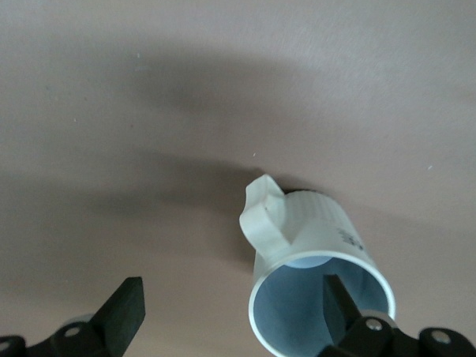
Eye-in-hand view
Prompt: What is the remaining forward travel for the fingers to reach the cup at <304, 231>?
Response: 24 millimetres

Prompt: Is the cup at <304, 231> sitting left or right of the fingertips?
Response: right

